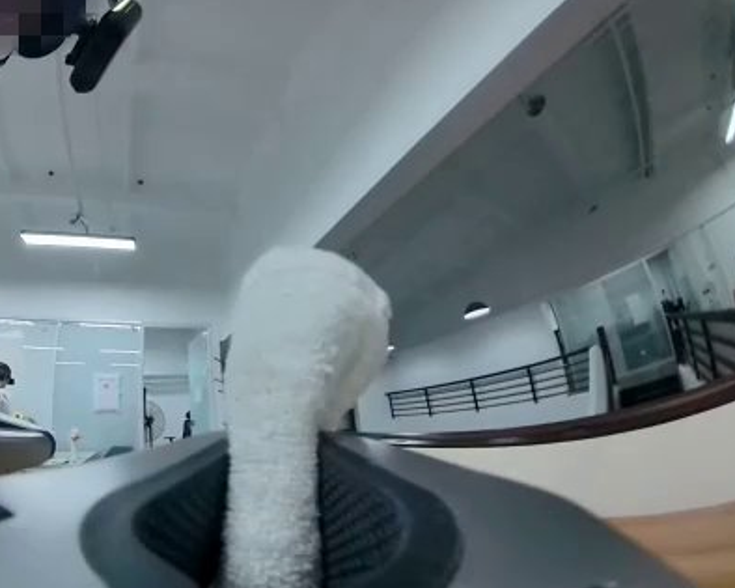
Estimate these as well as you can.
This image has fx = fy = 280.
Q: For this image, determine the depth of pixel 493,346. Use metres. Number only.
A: 5.54
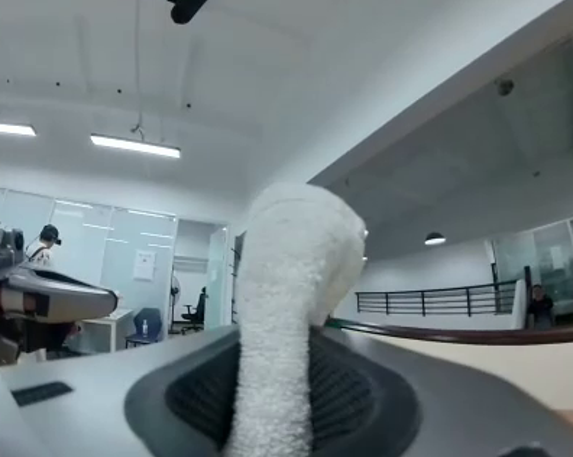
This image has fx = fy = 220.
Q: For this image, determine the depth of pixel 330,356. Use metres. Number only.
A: 0.08
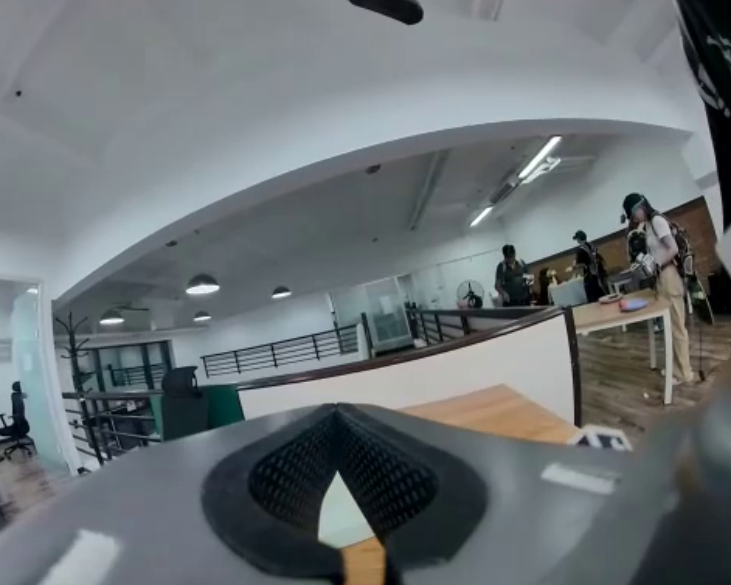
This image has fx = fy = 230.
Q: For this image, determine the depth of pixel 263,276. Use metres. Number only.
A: 5.49
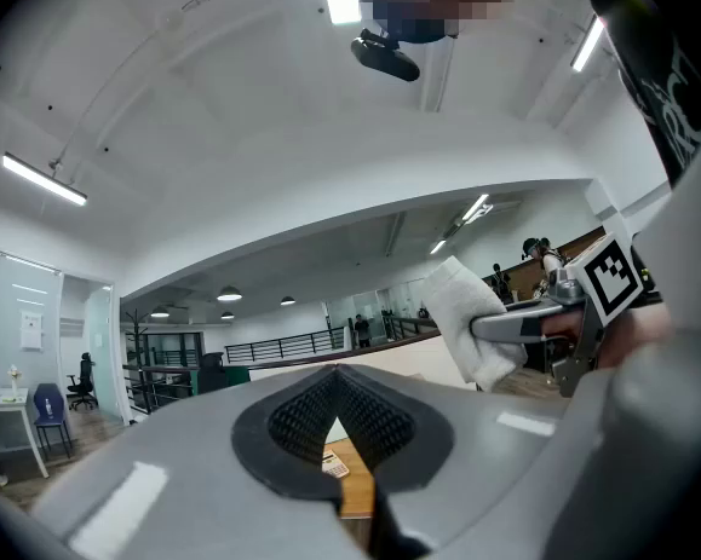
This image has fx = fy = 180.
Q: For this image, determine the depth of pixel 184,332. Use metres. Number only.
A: 4.91
